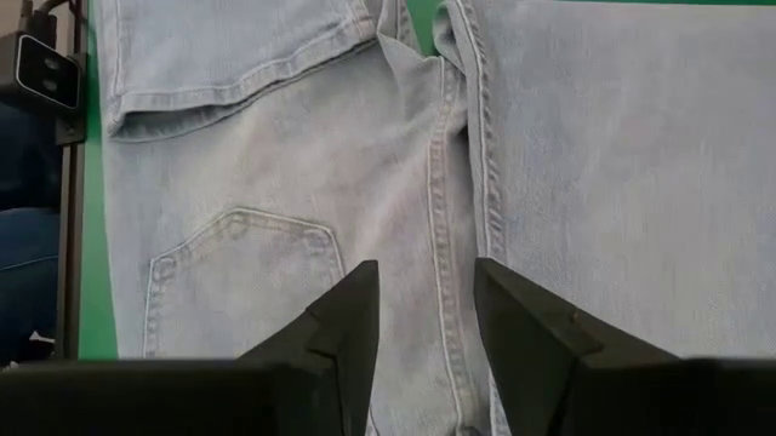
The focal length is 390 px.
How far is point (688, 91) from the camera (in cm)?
26.1
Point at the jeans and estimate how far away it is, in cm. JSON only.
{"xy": [553, 150], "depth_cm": 25.5}
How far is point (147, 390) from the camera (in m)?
0.034
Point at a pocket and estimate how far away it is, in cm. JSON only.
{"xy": [235, 282], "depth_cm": 25.0}
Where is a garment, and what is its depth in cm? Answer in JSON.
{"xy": [286, 167], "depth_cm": 26.6}
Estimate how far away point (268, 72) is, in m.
0.281
